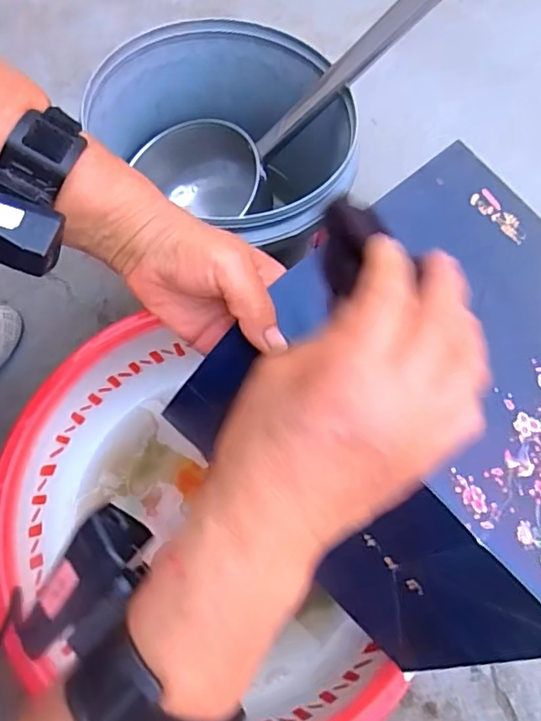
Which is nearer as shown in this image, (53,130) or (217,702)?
(217,702)

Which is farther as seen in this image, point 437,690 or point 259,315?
point 437,690

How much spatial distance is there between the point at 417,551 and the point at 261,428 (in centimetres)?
17.4

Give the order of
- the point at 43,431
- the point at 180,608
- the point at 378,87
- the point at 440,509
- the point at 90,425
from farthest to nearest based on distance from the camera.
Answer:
the point at 378,87 → the point at 90,425 → the point at 43,431 → the point at 440,509 → the point at 180,608

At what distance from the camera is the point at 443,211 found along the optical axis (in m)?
0.464

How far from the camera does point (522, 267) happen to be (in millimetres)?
485

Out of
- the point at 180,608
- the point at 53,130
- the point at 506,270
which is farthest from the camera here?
the point at 506,270

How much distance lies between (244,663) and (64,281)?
58.1 cm

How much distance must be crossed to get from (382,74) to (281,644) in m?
0.831

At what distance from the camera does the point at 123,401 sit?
60.9cm

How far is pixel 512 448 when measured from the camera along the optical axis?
0.357 meters

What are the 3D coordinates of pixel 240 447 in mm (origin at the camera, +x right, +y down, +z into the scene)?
(-13, 35, 236)

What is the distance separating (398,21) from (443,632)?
0.473 m

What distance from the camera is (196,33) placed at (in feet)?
1.801

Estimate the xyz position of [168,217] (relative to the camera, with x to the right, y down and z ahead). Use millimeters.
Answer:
(-59, -83, 313)

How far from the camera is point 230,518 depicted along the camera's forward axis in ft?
0.766

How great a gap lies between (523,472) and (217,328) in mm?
204

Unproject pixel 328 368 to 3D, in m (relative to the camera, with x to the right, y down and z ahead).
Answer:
(0.022, 0.002, 0.220)

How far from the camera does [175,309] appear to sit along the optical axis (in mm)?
342

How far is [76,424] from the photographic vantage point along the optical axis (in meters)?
0.575

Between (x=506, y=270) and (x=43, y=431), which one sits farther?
(x=43, y=431)

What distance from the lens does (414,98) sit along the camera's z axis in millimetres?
864
